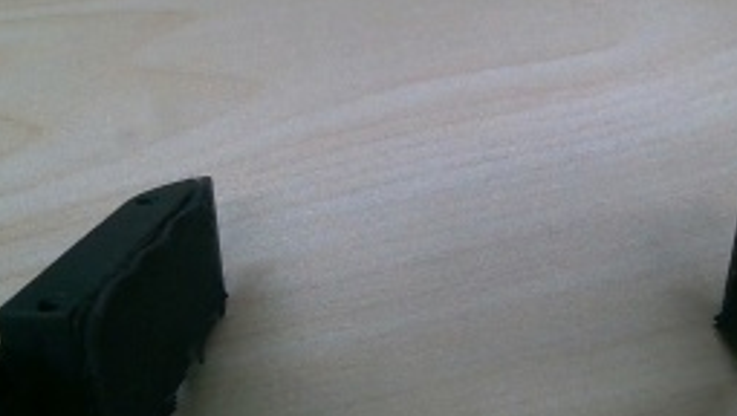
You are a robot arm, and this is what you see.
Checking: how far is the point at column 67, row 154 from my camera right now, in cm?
The camera is 12.1 centimetres from the point at column 67, row 154.

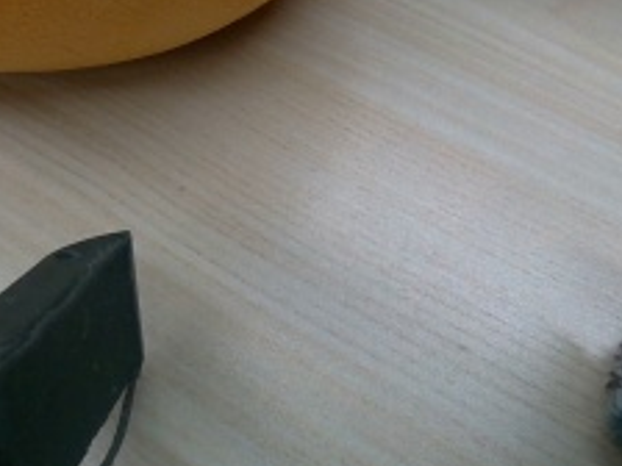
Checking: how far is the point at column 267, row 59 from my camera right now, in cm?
The camera is 14.0 centimetres from the point at column 267, row 59.

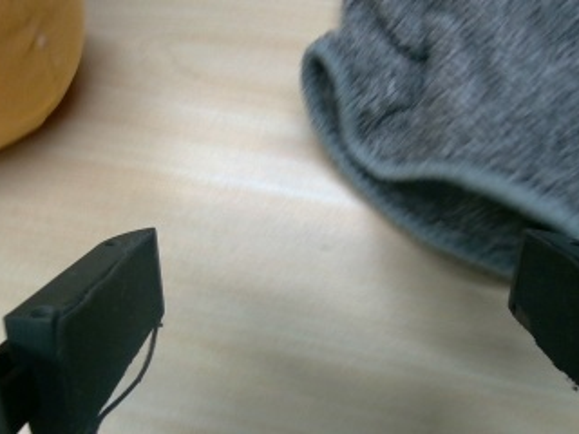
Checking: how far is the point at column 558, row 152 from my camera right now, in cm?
The camera is 10.2 centimetres from the point at column 558, row 152.

